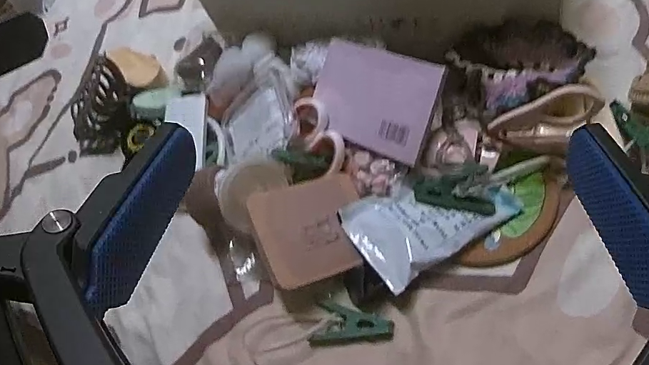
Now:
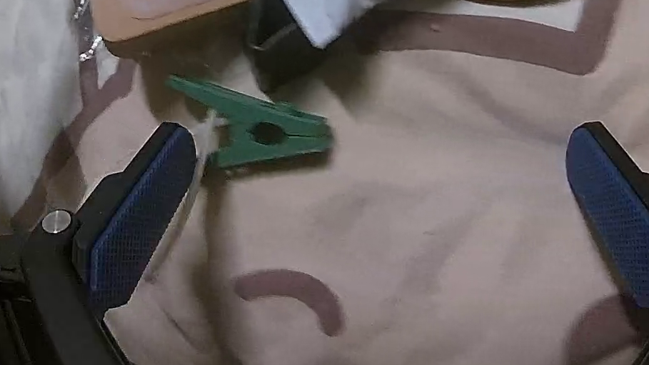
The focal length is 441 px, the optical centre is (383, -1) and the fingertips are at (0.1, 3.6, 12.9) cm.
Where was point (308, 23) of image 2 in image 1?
[391, 284]
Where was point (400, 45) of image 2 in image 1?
[427, 286]
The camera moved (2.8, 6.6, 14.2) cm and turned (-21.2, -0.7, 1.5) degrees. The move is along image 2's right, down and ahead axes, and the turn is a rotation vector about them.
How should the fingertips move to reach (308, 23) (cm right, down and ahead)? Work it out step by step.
Same point in image 1: (391, 284)
Lens distortion: large, but it has little effect on this depth
Without the rotation = (391, 284) rotated by (21.2, 0.7, -1.5) degrees = (399, 90)
Parallax in x = 399 - 308 = 91 px
Pixels from centre = 399 - 383 = 16 px
Depth = (focal length * move right - pixels from centre * move ahead) / parallax = (441 * 2.8 - 16 * 14.2) / 91 = (1234.8 - 227.2) / 91 = 1007.6 / 91 = 11.1 cm
Right of the camera = (x - centre x) * depth / focal length = (308 - 383) * 11.1 / 441 = -1.9 cm
Down from the camera = (y - centre y) * depth / focal length = (23 - (-1)) * 11.1 / 441 = 0.6 cm
Offset = (right, down, depth) - fingertips = (-1.9, 0.6, 11.1) - (0.1, 3.6, 12.9) = (-2.0, -3.0, -1.8) cm
Between the fingers? no
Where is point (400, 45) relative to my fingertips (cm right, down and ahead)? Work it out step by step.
Same point in image 1: (427, 286)
Lens distortion: too large to triangulate
Estimated depth ~ 12.6 cm
Right of the camera = (x - centre x) * depth / focal length = (400 - 383) * 12.6 / 441 = 0.5 cm
Down from the camera = (y - centre y) * depth / focal length = (45 - (-1)) * 12.6 / 441 = 1.3 cm
Offset = (right, down, depth) - fingertips = (0.5, 1.3, 12.6) - (0.1, 3.6, 12.9) = (0.4, -2.3, -0.3) cm
Between the fingers? no
